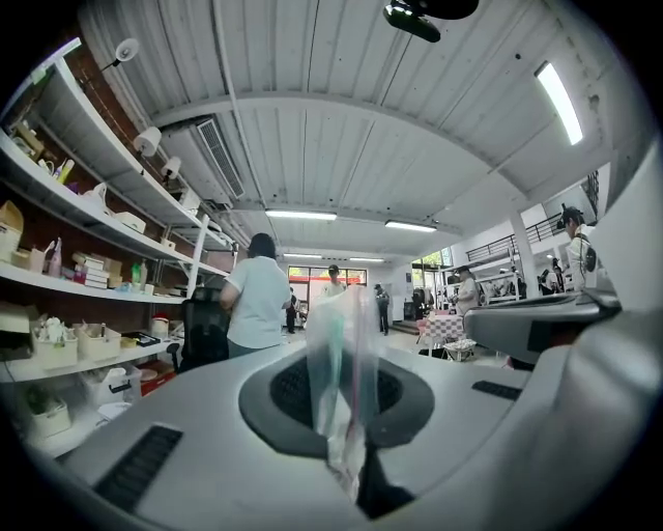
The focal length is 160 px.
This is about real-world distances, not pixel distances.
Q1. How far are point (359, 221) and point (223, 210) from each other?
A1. About 2.60 meters.

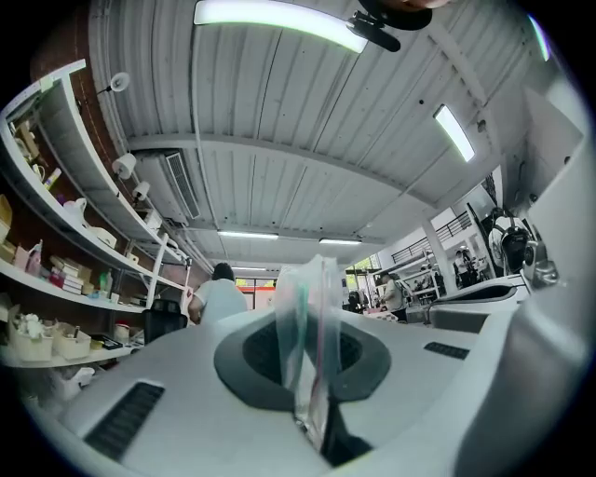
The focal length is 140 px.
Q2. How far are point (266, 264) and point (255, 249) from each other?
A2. About 0.89 meters.

